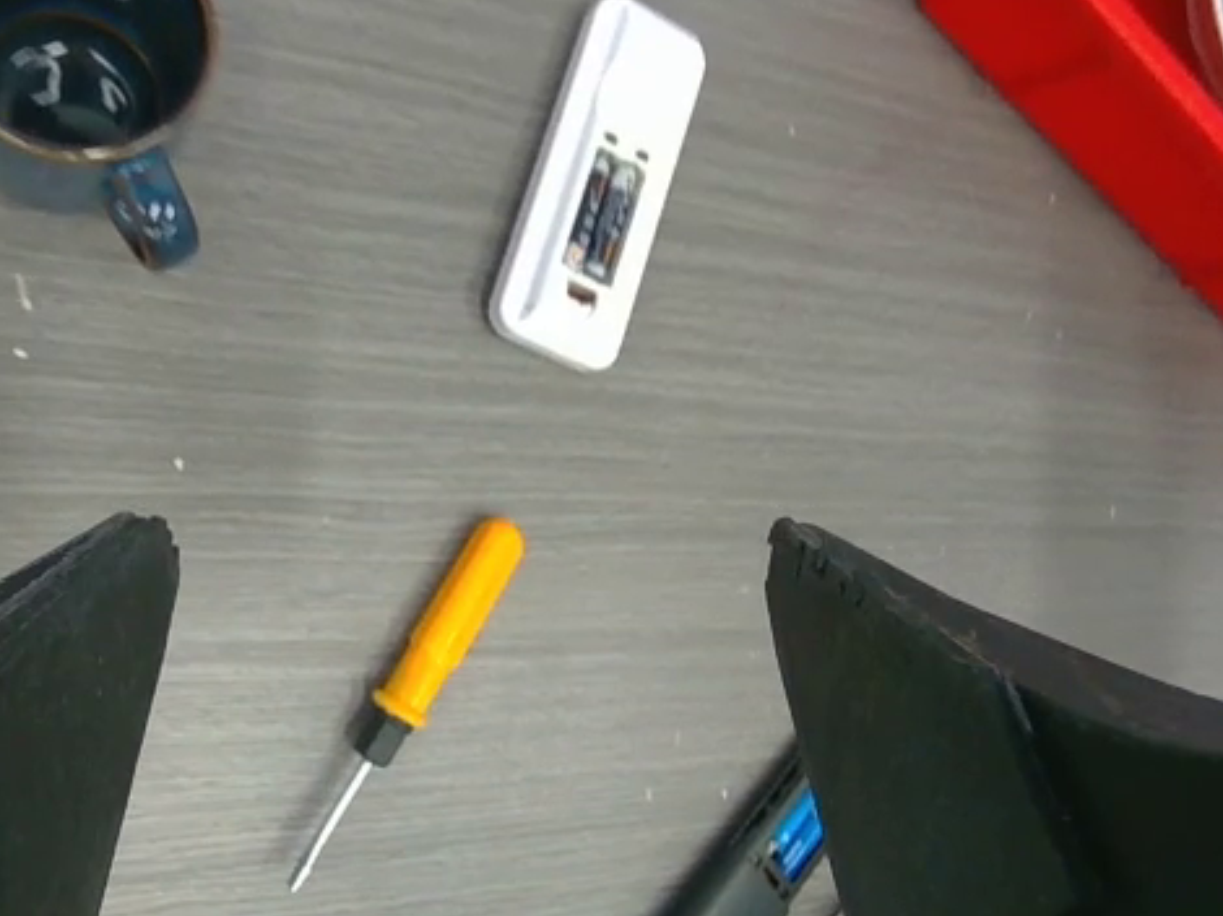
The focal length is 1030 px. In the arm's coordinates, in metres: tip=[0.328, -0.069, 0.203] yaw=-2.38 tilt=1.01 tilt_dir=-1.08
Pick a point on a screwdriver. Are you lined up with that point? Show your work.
Screwdriver: at (493, 552)
Going straight down, the gripper lands at: (236, 507)
Offset right in the picture ≈ 0.082 m
Offset up in the picture ≈ -0.015 m
Picture right, in the arm's axes = (cos(yaw), sin(yaw)) = (cos(-2.38), sin(-2.38)) = (-0.724, -0.690)
Picture up, in the arm's axes = (-sin(yaw), cos(yaw)) = (0.690, -0.724)
Move = offset right * picture right + offset up * picture up = 0.082 * (-0.724, -0.690) + (-0.015) * (0.690, -0.724) = (-0.070, -0.046) m
Goal = tip + move = (0.328, -0.069) + (-0.070, -0.046) = (0.258, -0.115) m
Length of the move = sqrt((-0.070)^2 + (-0.046)^2) = 0.084 m
Lined up (within 0.02 m)? 0.084 >= 0.02, so no
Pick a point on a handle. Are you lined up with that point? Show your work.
Handle: at (152, 214)
Going straight down, the gripper lands at: (236, 507)
Offset right in the picture ≈ -0.035 m
Offset up in the picture ≈ 0.072 m
Picture right, in the arm's axes = (cos(yaw), sin(yaw)) = (cos(-2.38), sin(-2.38)) = (-0.724, -0.690)
Picture up, in the arm's axes = (-sin(yaw), cos(yaw)) = (0.690, -0.724)
Move = offset right * picture right + offset up * picture up = -0.035 * (-0.724, -0.690) + 0.072 * (0.690, -0.724) = (0.075, -0.028) m
Goal = tip + move = (0.328, -0.069) + (0.075, -0.028) = (0.403, -0.097) m
Length of the move = sqrt(0.075^2 + (-0.028)^2) = 0.080 m
Lined up (within 0.02 m)? 0.080 >= 0.02, so no
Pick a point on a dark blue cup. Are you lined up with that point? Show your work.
Dark blue cup: at (68, 11)
Going straight down, the gripper lands at: (236, 507)
Offset right in the picture ≈ -0.054 m
Offset up in the picture ≈ 0.130 m
Picture right, in the arm's axes = (cos(yaw), sin(yaw)) = (cos(-2.38), sin(-2.38)) = (-0.724, -0.690)
Picture up, in the arm's axes = (-sin(yaw), cos(yaw)) = (0.690, -0.724)
Move = offset right * picture right + offset up * picture up = -0.054 * (-0.724, -0.690) + 0.130 * (0.690, -0.724) = (0.129, -0.057) m
Goal = tip + move = (0.328, -0.069) + (0.129, -0.057) = (0.457, -0.126) m
Length of the move = sqrt(0.129^2 + (-0.057)^2) = 0.141 m
Lined up (within 0.02 m)? 0.141 >= 0.02, so no
